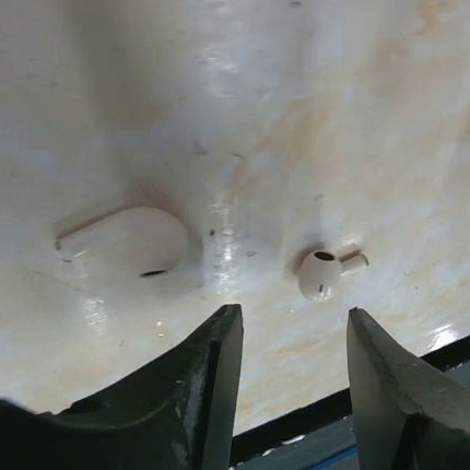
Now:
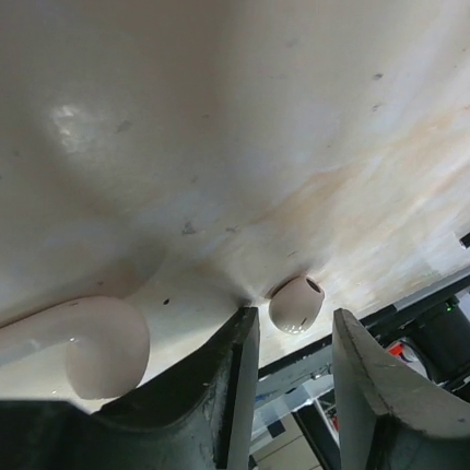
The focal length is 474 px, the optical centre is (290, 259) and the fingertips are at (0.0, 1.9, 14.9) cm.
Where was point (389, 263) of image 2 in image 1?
[462, 238]
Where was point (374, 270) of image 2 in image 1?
[444, 245]
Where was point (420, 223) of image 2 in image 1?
[467, 182]
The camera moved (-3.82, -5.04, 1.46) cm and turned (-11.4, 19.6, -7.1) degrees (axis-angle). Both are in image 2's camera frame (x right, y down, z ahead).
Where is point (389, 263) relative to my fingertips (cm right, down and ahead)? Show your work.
Match in image 1: (462, 238)
Lens distortion: small
Corrected for the turn = (462, 238) rotated by (11.4, -19.6, 7.1) degrees = (302, 156)
Shift in y = 156 − 263 = -107 px
Pixels from centre = 156 − 259 = -103 px
Depth = (focal length × move down − pixels from centre × move ahead) / shift = (474 × (-5.04) − (-103) × 1.46) / (-107) = (-2388.96 − (-150.38)) / (-107) = -2238.58 / (-107) = 20.9 cm
Right of the camera = (x − centre x) × depth / focal length = (389 − 290) × 20.9 / 474 = 4.4 cm
Down from the camera = (y − centre y) × depth / focal length = (263 − 259) × 20.9 / 474 = 0.2 cm
From the fingertips = (right, down, depth) − fingertips = (4.4, 0.2, 20.9) − (0.0, 1.9, 14.9) = (4.4, -1.7, 6.0) cm
Between the fingers? no
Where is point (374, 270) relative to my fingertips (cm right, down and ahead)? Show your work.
Match in image 1: (444, 245)
Lens distortion: small
Corrected for the turn = (444, 245) rotated by (11.4, -19.6, 7.1) degrees = (284, 160)
Shift in y = 160 − 270 = -110 px
Pixels from centre = 160 − 259 = -99 px
Depth = (focal length × move down − pixels from centre × move ahead) / shift = (474 × (-5.04) − (-99) × 1.46) / (-110) = (-2388.96 − (-144.54)) / (-110) = -2244.42 / (-110) = 20.4 cm
Right of the camera = (x − centre x) × depth / focal length = (374 − 290) × 20.4 / 474 = 3.6 cm
Down from the camera = (y − centre y) × depth / focal length = (270 − 259) × 20.4 / 474 = 0.5 cm
From the fingertips = (right, down, depth) − fingertips = (3.6, 0.5, 20.4) − (0.0, 1.9, 14.9) = (3.6, -1.4, 5.5) cm
Between the fingers? no
